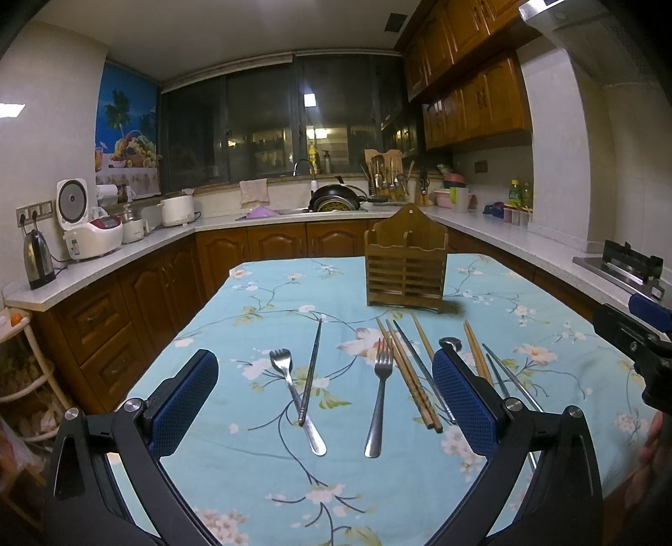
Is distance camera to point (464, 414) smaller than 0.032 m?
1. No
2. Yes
1. No
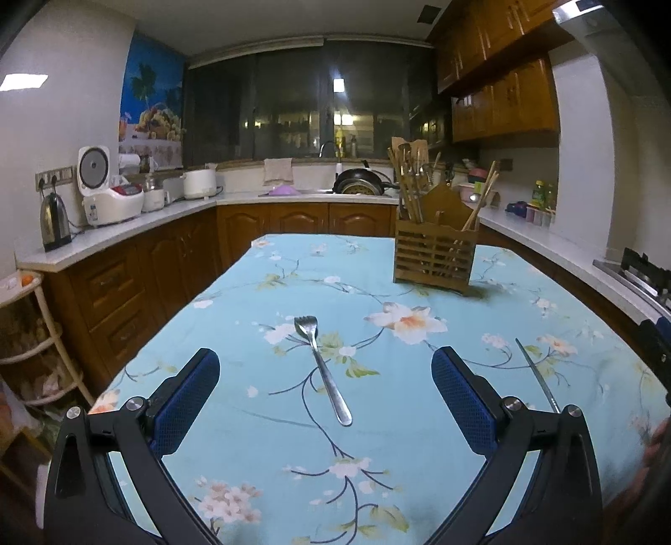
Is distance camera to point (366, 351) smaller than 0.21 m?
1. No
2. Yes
1. No
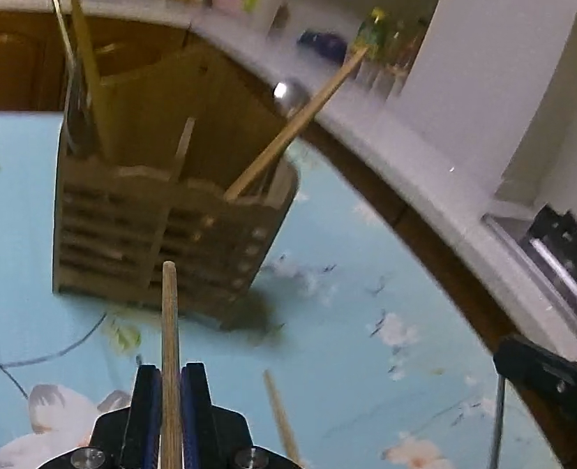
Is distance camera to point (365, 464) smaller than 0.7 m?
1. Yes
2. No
1. Yes
